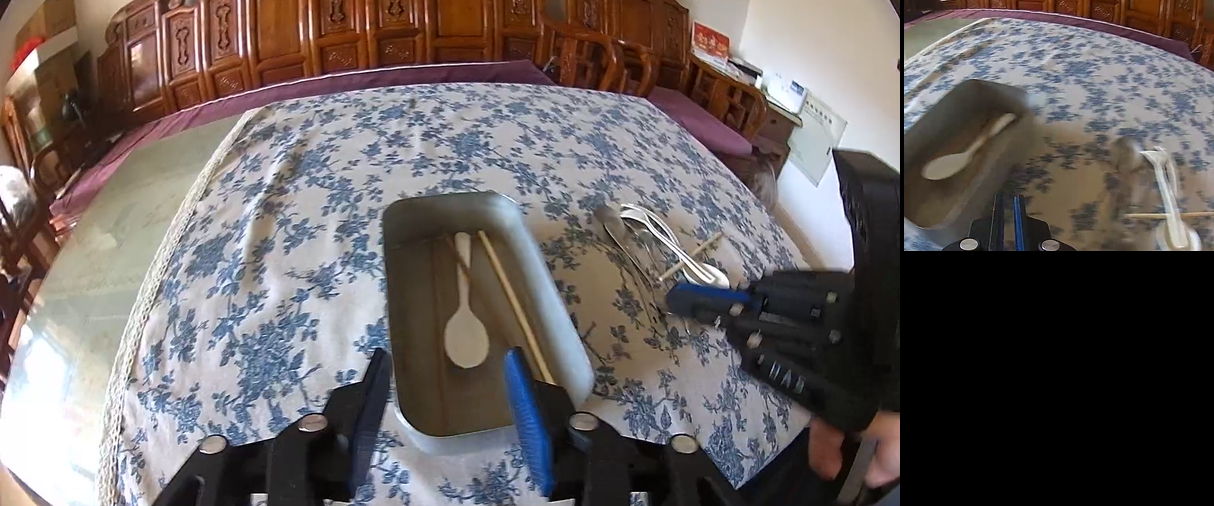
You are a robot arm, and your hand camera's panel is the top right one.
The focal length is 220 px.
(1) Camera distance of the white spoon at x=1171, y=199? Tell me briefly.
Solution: Somewhere near 22.2 centimetres.
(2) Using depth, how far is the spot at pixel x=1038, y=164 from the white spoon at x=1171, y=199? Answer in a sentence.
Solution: My estimate is 16.8 centimetres.
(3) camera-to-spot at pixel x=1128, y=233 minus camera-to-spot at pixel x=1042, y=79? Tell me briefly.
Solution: Around -20.2 centimetres, I think.
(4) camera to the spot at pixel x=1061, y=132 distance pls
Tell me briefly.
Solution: About 30.8 centimetres.
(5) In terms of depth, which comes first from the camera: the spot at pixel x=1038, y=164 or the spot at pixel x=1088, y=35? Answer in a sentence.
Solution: The spot at pixel x=1038, y=164 is closer to the camera.
